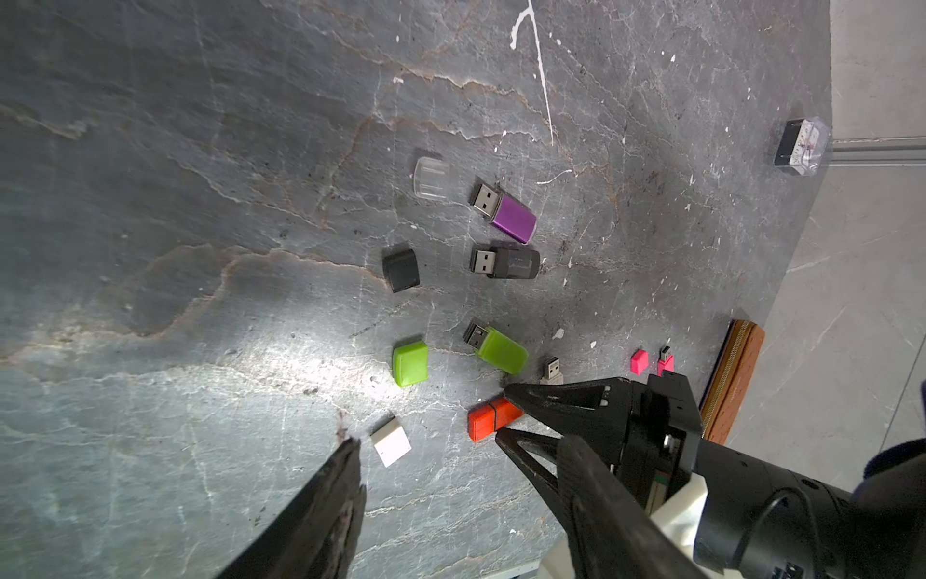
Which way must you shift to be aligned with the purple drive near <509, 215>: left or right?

The purple drive near <509, 215>? right.

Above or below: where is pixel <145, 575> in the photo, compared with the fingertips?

In the photo, pixel <145, 575> is below the fingertips.

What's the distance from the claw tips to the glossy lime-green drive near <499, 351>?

About 4.2 in.

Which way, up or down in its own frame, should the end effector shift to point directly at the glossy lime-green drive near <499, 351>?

It's down.

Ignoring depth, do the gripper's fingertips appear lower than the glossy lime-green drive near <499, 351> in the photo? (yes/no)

Yes.

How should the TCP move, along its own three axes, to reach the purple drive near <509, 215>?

Move the gripper 1.0 in right, 1.4 in up and 4.4 in forward.

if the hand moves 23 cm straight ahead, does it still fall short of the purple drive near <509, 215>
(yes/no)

no

